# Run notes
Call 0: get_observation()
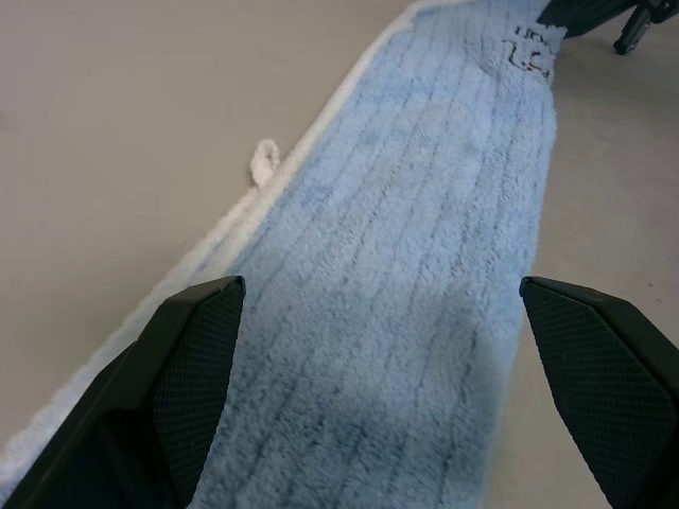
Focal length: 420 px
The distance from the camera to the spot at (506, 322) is 126 mm.
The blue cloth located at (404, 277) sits 131 mm from the camera.
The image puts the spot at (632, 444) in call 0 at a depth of 66 mm.
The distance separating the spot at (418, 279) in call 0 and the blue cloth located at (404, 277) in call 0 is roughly 4 mm.
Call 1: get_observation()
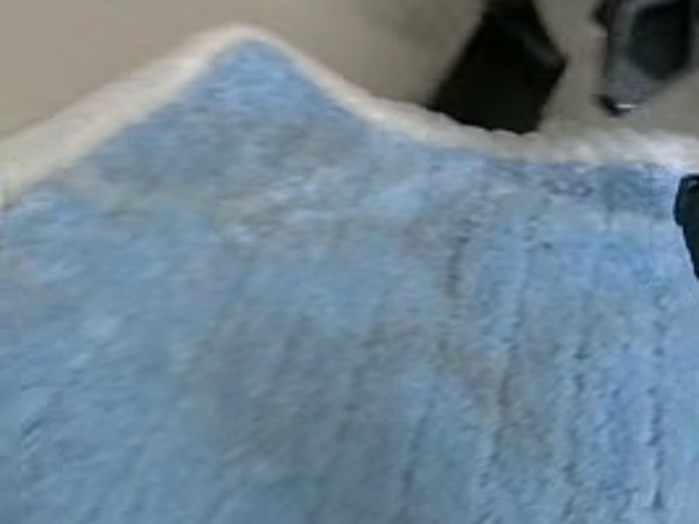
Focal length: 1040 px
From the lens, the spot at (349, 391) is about 174 mm away.
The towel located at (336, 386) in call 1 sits 174 mm from the camera.
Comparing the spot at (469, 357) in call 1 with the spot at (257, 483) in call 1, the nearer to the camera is the spot at (257, 483) in call 1.
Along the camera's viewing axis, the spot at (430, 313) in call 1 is 193 mm out.
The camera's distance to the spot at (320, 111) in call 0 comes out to 195 mm.
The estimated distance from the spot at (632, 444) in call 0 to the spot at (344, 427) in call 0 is 60 mm.
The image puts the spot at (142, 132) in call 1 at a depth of 214 mm.
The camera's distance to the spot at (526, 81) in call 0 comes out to 214 mm.
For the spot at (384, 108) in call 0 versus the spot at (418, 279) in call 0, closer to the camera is the spot at (418, 279) in call 0.
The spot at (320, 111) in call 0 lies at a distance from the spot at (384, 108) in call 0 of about 30 mm.
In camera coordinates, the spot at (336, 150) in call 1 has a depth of 229 mm.
